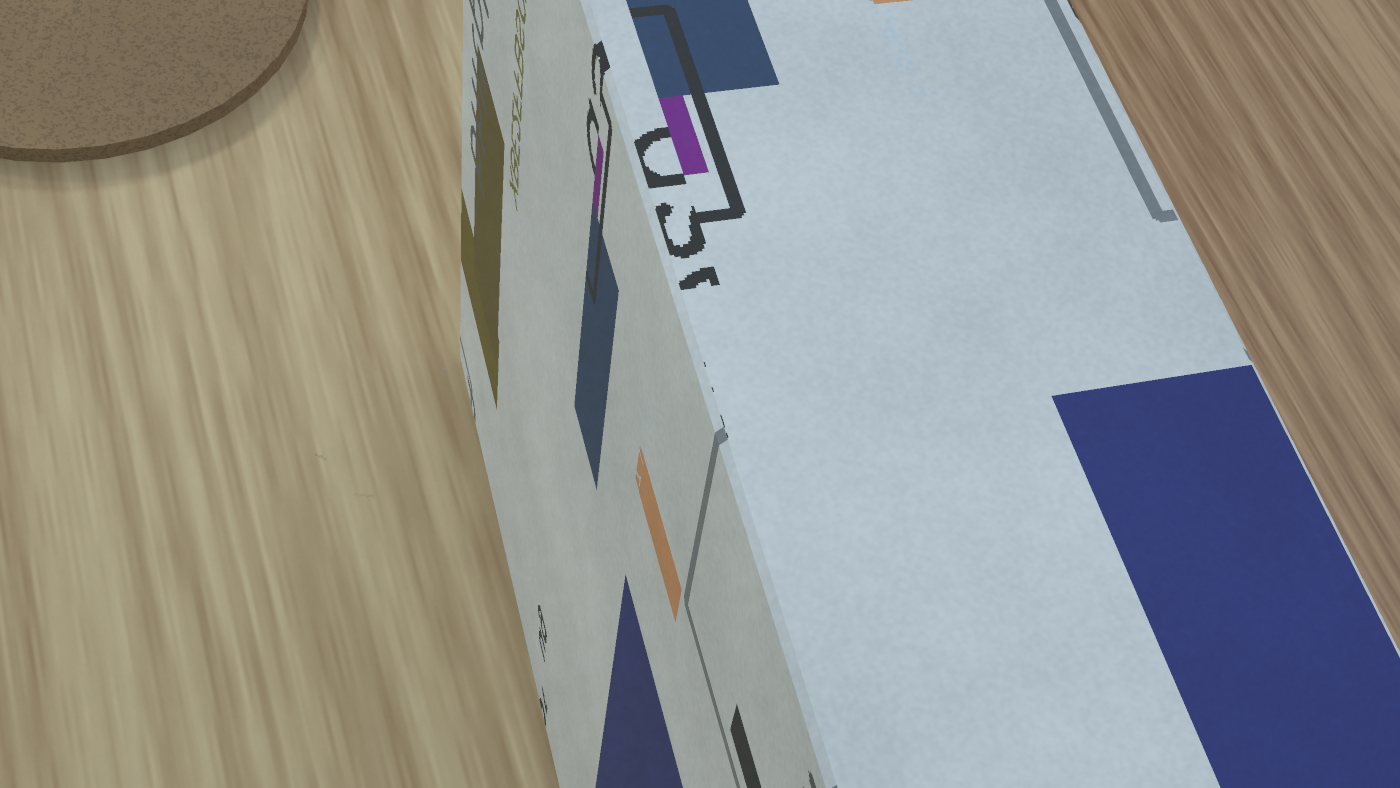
How much deeper does the spot at pixel x=457, y=208 sit in the image than the spot at pixel x=687, y=733? Roughly is fine. Answer: The spot at pixel x=457, y=208 sits 19 cm further back.
i need the depth for the spot at pixel x=669, y=723
Roughly is fine. Answer: About 24 cm.
How far away from the viewer does the spot at pixel x=1248, y=345 sit? Roughly is fine. Answer: Its depth is about 135 cm.
Checking: how far is the spot at pixel x=1305, y=277 from my camera right now? Roughly is fine. Answer: Depth: 139 cm.
How far does the spot at pixel x=534, y=733 lie from the point of view of this shot? Roughly is fine. Answer: That's 35 cm.
